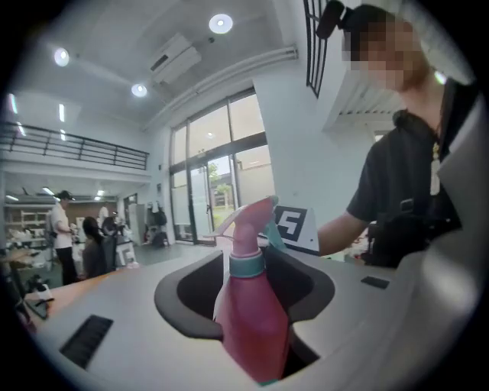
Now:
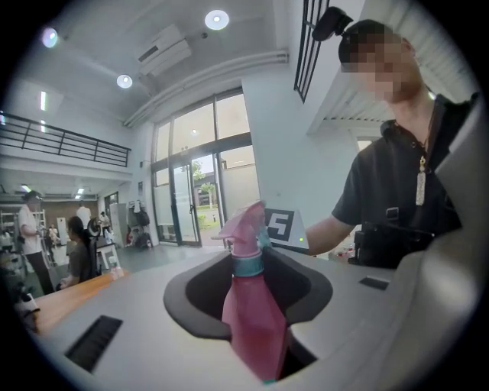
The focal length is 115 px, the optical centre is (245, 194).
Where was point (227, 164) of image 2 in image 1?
[242, 165]
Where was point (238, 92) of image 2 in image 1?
[250, 93]
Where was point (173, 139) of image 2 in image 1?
[189, 142]
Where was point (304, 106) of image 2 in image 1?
[318, 102]
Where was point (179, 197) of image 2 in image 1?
[195, 197]
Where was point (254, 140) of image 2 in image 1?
[269, 139]
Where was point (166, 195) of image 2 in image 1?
[184, 196]
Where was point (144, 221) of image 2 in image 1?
[161, 221]
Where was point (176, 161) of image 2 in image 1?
[193, 163]
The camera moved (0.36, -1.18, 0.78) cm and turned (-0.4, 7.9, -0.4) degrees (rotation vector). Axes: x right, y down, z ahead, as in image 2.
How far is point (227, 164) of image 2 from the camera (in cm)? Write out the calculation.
In image 1: (242, 165)
Lens distortion: small
With the camera's turn undone = (242, 165) rotated by (0.4, -7.9, 0.4) degrees = (226, 164)
Disparity in x = 226 - 227 = -1 px, too small to triangulate
Estimated depth ~ 262.3 cm
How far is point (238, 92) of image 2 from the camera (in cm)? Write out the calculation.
In image 1: (250, 93)
Lens distortion: too large to triangulate
Estimated depth ~ 249.8 cm
